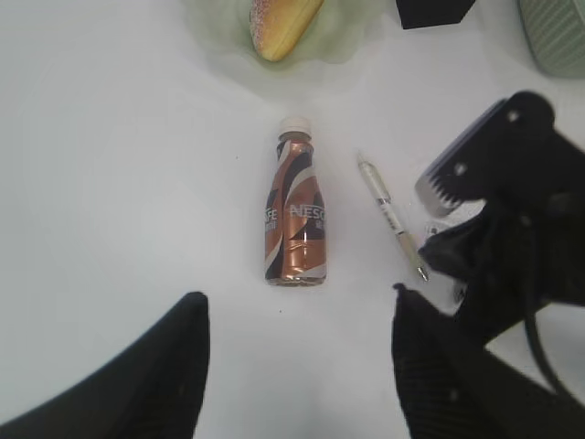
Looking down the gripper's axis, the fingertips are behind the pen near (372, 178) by 13.7 inches.
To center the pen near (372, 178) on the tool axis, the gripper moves 3.1 inches to the right and 2.8 inches down.
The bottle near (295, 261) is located 10.8 inches from the end effector's fingertips.
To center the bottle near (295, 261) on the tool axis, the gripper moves 0.1 inches to the left and 4.5 inches down.
